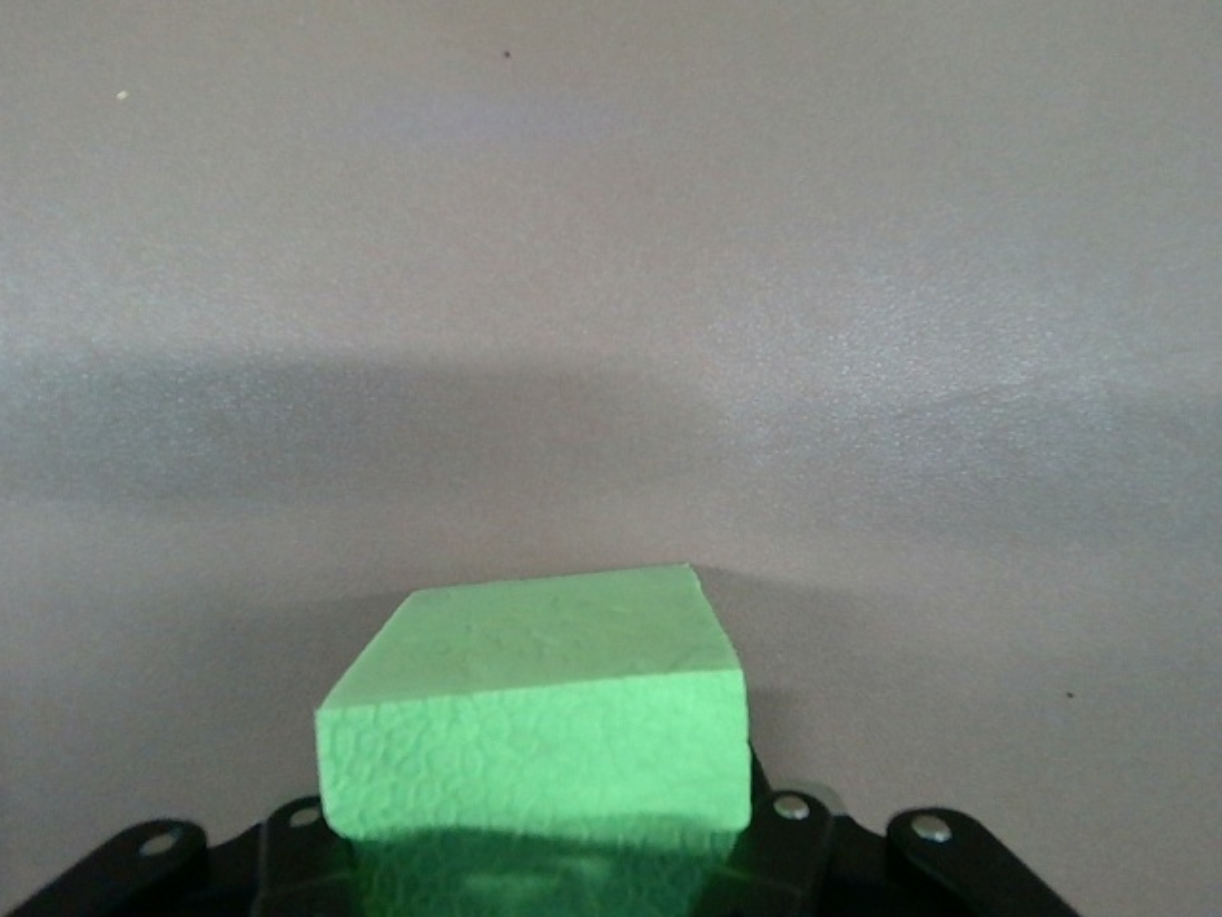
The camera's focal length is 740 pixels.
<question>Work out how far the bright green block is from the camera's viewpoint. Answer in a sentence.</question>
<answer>Along the camera's viewing axis, the bright green block is 105 millimetres out.</answer>
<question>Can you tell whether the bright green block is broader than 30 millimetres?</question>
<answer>yes</answer>
